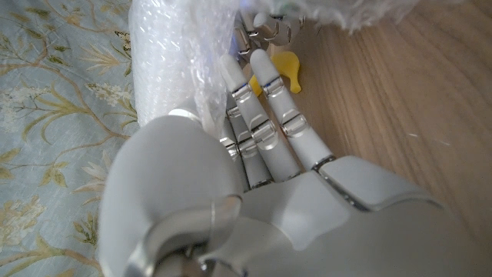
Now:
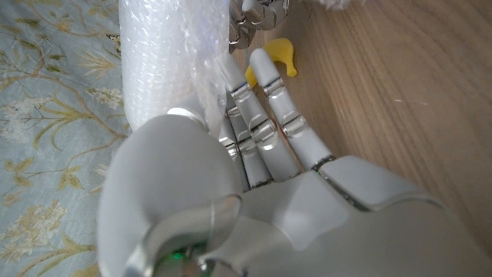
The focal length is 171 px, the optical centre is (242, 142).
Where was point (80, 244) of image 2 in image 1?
[54, 247]
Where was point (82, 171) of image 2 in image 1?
[69, 168]
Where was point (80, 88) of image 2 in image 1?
[80, 81]
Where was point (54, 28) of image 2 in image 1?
[64, 20]
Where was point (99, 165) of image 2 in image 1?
[88, 163]
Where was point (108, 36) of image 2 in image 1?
[117, 33]
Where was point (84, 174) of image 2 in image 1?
[70, 171]
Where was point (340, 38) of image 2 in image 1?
[349, 58]
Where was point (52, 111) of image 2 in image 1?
[47, 103]
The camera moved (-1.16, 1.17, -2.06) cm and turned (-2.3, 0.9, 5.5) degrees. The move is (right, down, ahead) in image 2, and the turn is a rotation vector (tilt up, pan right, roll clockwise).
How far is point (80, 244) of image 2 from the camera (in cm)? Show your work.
Same point in image 1: (54, 247)
Lens distortion: small, but non-square pixels can throw off triangulation
Depth by eye ~ 32.9 cm
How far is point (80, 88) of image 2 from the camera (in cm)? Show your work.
Same point in image 1: (80, 81)
Lens distortion: small, but non-square pixels can throw off triangulation
Depth by eye ~ 47.2 cm
